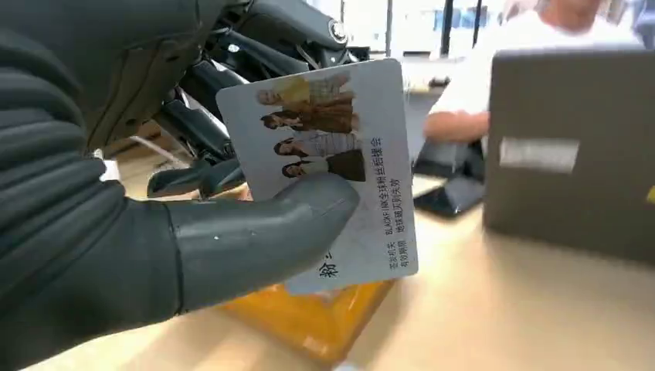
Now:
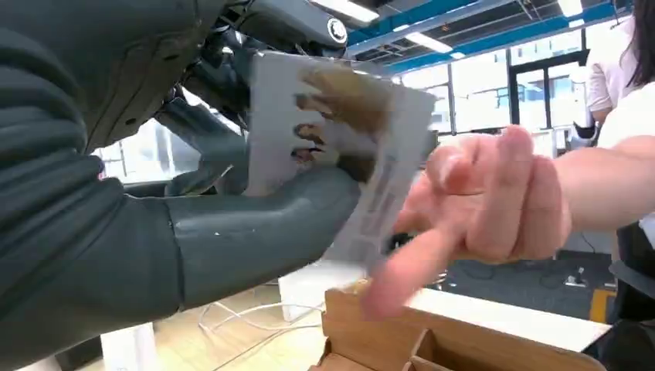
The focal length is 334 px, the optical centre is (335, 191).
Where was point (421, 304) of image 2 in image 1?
hidden
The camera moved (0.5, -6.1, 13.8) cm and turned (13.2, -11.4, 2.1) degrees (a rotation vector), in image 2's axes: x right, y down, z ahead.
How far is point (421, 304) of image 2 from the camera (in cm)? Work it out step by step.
Match in image 1: hidden, so can't triangulate
Depth by eye ≈ 50.7 cm
